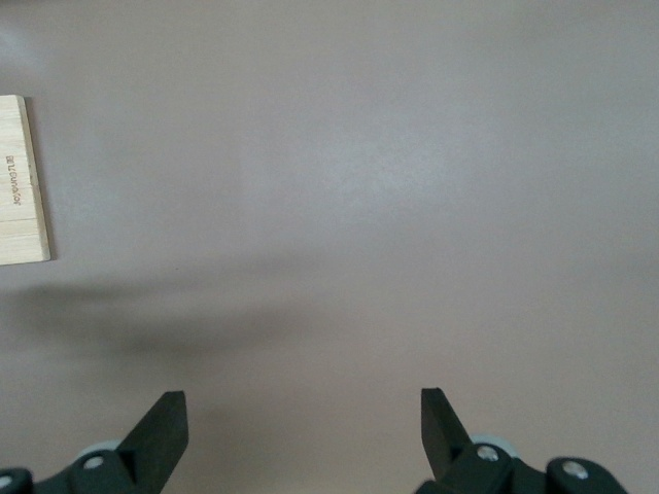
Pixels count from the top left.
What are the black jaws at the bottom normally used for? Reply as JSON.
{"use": "gripping and holding objects"}
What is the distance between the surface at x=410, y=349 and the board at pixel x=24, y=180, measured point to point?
About 62.0 centimeters
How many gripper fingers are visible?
Two fingers.
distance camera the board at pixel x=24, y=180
About 56.2 centimeters
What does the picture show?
A robot gripper's two black fingers reach over a plain grey surface, with a pale wooden object partly in view at the left edge.
